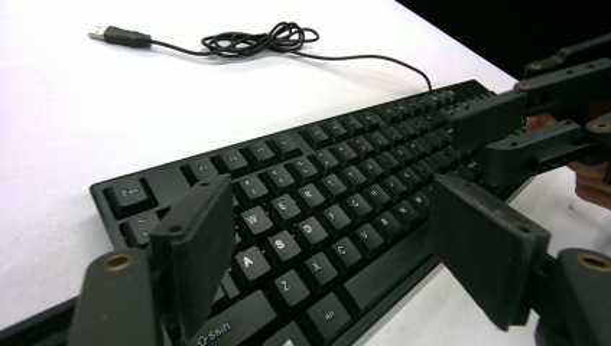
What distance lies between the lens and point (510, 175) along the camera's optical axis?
0.496 feet

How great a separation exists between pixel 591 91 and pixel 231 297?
223 millimetres

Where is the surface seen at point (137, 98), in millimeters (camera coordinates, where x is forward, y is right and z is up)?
(226, -121, 54)

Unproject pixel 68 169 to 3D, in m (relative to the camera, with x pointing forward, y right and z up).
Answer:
(0.173, -0.131, 0.002)

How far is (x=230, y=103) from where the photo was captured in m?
0.254

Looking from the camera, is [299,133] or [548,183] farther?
[548,183]

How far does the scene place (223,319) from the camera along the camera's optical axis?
12.8 cm

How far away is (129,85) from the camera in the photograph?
23.2cm

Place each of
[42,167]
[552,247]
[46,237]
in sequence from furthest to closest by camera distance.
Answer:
[552,247] → [42,167] → [46,237]

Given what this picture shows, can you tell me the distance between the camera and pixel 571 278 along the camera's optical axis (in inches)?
2.23

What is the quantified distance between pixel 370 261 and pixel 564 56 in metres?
0.171

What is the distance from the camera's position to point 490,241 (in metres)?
0.074

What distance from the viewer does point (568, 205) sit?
0.990 feet

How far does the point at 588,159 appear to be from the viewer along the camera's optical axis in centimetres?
15.3

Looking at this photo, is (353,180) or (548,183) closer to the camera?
(353,180)

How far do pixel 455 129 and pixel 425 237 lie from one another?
2.67 inches

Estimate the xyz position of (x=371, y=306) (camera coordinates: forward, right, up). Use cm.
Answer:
(15.4, 3.3, -6.6)

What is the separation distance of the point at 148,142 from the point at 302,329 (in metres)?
0.149

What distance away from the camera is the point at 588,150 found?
0.147 meters

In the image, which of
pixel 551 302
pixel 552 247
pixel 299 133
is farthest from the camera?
pixel 552 247

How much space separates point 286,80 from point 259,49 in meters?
0.044

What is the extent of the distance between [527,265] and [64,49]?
1.015ft
